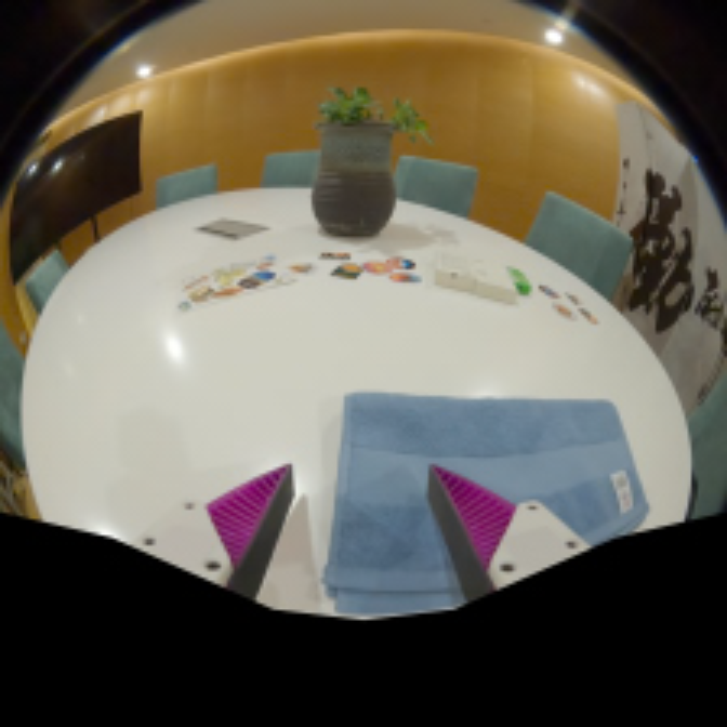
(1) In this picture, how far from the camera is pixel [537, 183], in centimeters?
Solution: About 167.5 cm
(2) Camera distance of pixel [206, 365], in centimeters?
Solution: About 29.4 cm
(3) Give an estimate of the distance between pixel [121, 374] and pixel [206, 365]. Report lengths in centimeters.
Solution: About 14.0 cm
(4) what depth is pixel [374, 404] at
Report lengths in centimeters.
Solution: About 23.8 cm
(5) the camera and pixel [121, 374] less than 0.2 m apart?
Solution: No
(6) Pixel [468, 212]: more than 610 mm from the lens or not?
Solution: Yes
